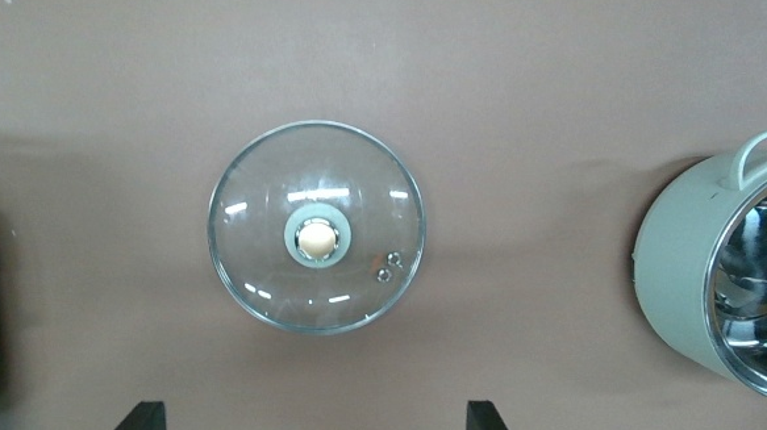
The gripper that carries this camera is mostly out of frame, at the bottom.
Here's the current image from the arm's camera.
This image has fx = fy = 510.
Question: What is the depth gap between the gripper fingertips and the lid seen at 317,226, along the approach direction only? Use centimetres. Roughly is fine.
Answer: 36

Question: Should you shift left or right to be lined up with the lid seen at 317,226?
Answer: left

